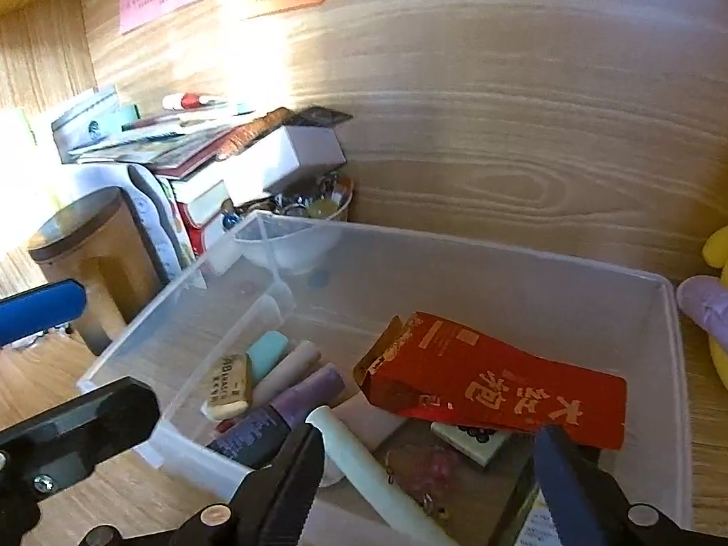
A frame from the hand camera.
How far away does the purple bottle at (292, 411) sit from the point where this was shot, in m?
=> 0.20 metres
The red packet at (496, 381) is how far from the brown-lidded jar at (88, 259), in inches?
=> 11 inches
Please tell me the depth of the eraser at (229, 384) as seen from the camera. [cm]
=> 21 centimetres
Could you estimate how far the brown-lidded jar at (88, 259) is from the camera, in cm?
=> 21 centimetres
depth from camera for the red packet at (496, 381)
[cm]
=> 20 centimetres
